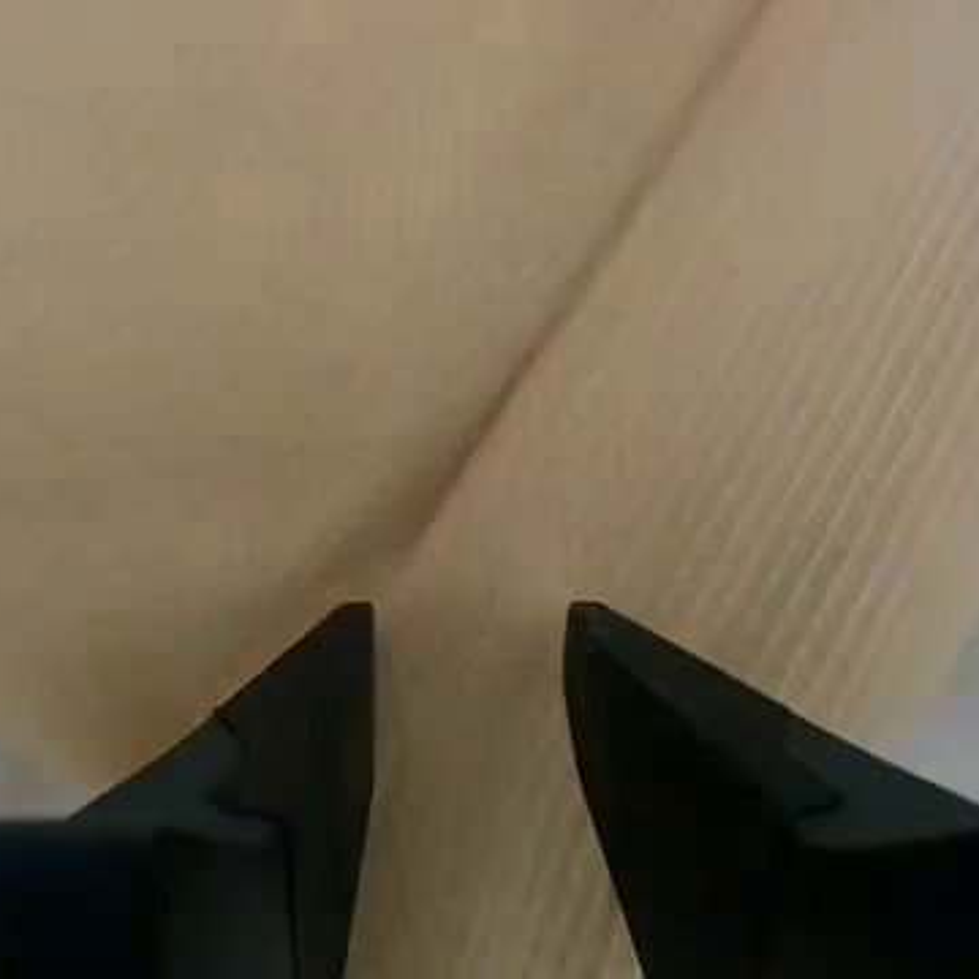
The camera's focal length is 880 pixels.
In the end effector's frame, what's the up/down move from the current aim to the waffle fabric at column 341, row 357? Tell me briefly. 32 mm up in the tool frame.
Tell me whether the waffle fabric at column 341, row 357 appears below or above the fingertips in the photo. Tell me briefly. The waffle fabric at column 341, row 357 appears above the fingertips in the photo.
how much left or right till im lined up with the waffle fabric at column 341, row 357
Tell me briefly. About 18 mm to the left.
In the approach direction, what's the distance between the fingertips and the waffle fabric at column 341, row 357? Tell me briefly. 26 mm.
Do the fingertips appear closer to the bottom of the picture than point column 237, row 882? No.
